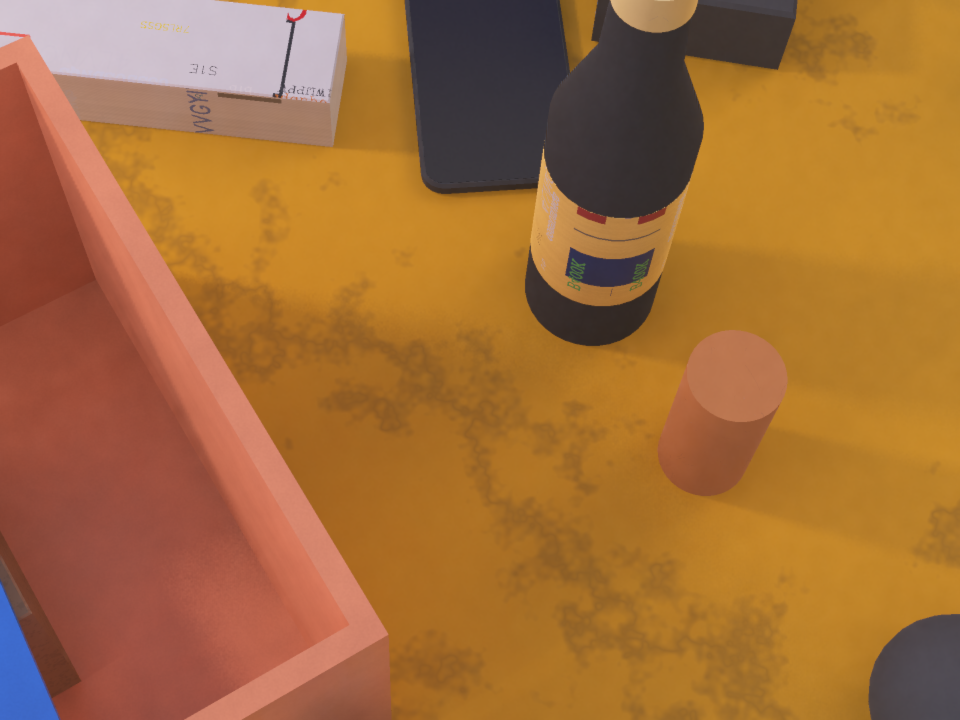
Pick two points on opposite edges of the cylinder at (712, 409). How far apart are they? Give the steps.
Actual size: about 3.8 cm
Endpoints: (675, 396), (765, 429)
Apparent size = sqrt((765 - 675)^2 + (429 - 396)^2) = 96 px
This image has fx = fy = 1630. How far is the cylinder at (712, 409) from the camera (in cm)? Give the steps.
Depth = focal length * actual size / apparent size = 1630 * 3.8 / 96 = 64.5 cm
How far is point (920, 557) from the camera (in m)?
0.702
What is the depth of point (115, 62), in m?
0.747
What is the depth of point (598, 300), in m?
0.698
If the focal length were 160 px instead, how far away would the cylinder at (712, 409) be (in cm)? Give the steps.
Depth = focal length * actual size / apparent size = 160 * 3.8 / 96 = 6.3 cm
